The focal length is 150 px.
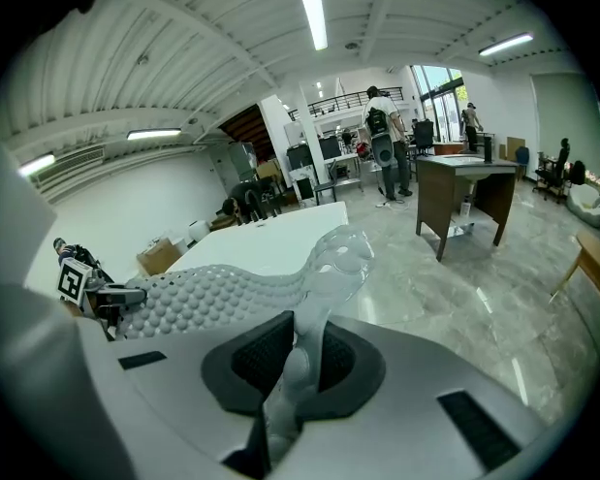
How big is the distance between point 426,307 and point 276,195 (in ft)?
11.097

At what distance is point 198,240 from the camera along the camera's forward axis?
3.530 metres

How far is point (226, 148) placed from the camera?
4.181 meters

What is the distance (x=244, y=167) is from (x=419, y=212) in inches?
150.30

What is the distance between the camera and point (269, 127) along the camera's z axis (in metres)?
2.919

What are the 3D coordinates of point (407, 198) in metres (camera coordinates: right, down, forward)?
(1.751, -0.675, 2.031)

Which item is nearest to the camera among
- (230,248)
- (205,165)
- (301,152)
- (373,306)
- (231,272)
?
(231,272)

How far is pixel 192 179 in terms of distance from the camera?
142.49 inches

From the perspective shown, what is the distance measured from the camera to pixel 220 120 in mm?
2703

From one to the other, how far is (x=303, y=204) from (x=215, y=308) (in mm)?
2890

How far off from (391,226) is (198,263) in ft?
6.436

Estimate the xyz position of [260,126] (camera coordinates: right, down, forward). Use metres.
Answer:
(-1.128, -3.248, 3.490)

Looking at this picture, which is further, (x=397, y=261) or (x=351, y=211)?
(x=351, y=211)

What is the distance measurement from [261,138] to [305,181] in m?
2.601

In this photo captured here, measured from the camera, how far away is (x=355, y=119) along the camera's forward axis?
559.4 centimetres

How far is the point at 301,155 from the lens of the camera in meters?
3.129

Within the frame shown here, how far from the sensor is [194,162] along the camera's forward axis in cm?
365.0

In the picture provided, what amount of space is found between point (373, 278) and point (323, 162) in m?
2.700

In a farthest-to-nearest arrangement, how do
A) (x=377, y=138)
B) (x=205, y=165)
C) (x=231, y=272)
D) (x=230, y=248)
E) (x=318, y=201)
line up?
(x=205, y=165) > (x=318, y=201) > (x=377, y=138) > (x=230, y=248) > (x=231, y=272)

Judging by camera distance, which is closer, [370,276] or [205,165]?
[370,276]

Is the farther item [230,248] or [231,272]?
[230,248]

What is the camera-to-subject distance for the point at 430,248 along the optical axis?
1069 mm

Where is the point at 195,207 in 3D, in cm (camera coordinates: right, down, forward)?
(-307.4, -96.9, 370.6)
